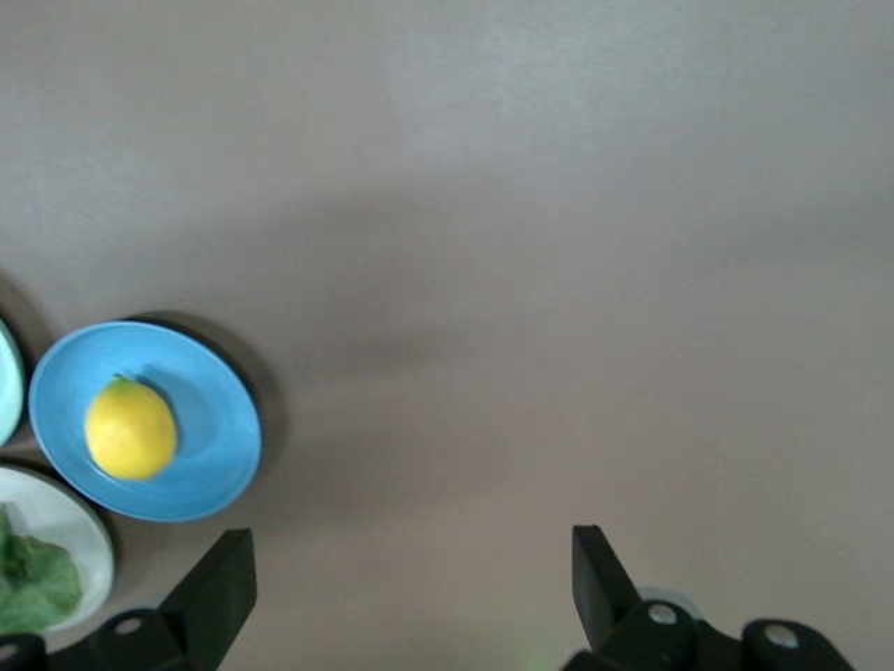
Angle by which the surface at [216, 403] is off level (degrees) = 7
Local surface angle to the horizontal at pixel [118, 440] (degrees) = 15
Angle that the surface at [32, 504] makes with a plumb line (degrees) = 81
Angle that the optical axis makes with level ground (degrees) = 71
